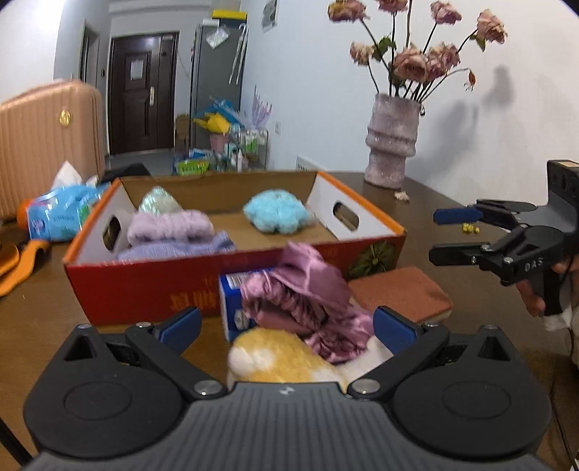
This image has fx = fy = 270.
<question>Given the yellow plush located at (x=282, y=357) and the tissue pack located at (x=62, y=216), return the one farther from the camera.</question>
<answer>the tissue pack</answer>
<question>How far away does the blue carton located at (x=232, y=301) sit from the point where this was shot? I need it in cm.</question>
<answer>19.1 centimeters</answer>
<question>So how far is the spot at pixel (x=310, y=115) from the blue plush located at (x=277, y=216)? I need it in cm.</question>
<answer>126.3 centimeters</answer>
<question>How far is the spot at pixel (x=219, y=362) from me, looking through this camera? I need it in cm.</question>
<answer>19.5 centimeters</answer>
